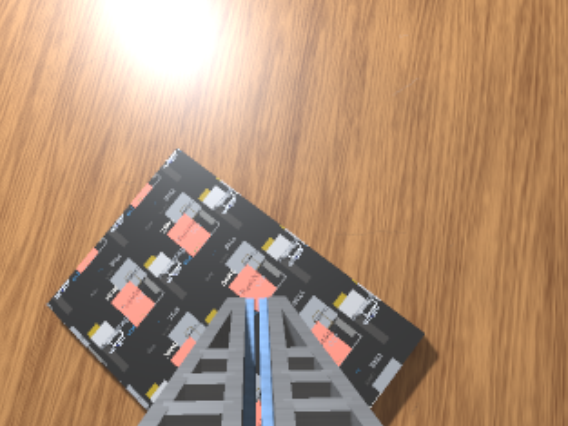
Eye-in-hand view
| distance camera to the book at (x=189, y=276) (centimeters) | 33.6 |
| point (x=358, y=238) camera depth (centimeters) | 33.4 |
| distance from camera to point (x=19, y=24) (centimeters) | 44.1 |
